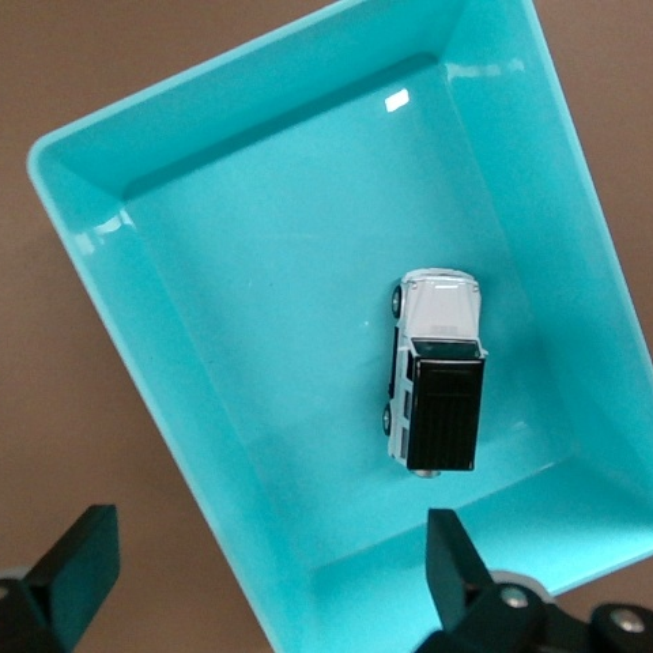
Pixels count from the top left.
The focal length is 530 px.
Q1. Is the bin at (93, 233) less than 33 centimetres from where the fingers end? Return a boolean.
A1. true

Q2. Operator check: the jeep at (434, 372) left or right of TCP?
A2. Right, I think.

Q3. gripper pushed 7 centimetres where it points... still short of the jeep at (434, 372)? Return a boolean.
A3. true

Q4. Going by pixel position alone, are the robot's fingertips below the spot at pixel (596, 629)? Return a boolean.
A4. False.

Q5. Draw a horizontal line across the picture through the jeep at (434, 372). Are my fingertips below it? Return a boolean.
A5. True.

